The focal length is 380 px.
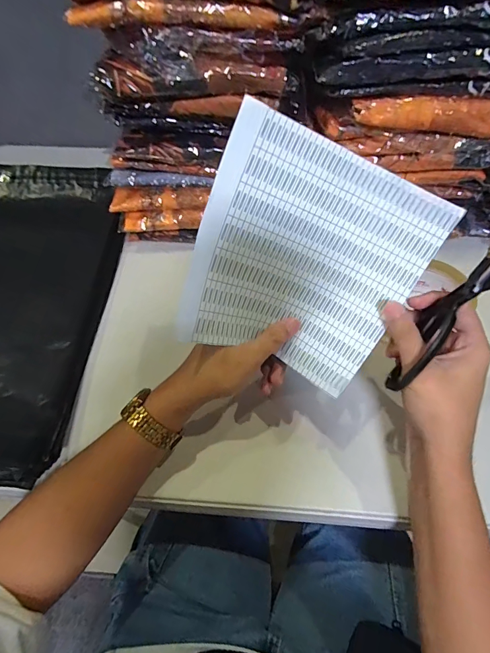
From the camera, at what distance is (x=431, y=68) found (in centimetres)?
37.3

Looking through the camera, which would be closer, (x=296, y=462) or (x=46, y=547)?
(x=46, y=547)

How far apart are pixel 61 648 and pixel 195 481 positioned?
0.898 meters

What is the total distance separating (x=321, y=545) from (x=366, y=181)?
1.658ft

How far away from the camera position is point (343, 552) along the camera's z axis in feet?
1.755

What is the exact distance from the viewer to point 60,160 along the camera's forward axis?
746 mm

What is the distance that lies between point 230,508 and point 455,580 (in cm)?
20.5

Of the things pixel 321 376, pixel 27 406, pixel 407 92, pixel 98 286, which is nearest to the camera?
pixel 321 376

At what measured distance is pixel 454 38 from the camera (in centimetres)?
35.5

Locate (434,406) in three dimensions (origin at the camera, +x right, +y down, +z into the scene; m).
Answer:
(0.154, 0.065, 0.305)

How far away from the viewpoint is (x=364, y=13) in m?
0.347

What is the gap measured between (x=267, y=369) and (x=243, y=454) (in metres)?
0.103

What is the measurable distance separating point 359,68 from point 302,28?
2.69 inches

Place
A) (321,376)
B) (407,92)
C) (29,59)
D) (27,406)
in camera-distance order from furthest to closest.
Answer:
(29,59) → (27,406) → (407,92) → (321,376)

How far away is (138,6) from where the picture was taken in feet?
1.134

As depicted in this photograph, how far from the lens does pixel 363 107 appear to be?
394mm

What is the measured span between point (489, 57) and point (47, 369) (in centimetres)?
57.9

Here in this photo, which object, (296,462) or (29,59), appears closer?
(296,462)

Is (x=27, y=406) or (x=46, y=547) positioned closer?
(x=46, y=547)

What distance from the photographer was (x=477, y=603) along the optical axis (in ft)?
0.959

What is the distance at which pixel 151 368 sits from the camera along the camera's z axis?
0.492m

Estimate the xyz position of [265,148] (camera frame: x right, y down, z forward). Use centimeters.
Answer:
(1.6, -13.7, 28.8)

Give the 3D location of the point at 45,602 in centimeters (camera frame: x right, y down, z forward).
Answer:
(-18.1, 25.2, 34.2)
